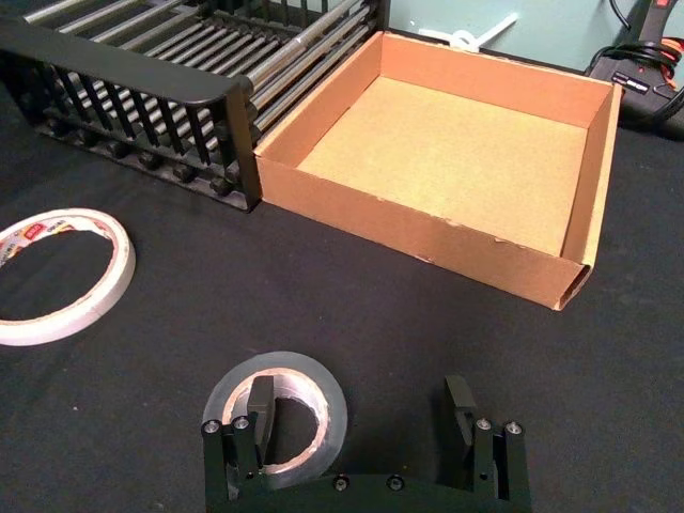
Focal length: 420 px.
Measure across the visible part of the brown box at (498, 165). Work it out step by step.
Actual size ≈ 20.2 cm
Edges: (309, 95), (603, 204)
Size in the image = sqrt((603 - 309)^2 + (204 - 95)^2) = 314 px
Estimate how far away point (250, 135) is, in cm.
25.6
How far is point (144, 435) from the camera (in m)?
0.192
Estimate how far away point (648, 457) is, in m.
0.185
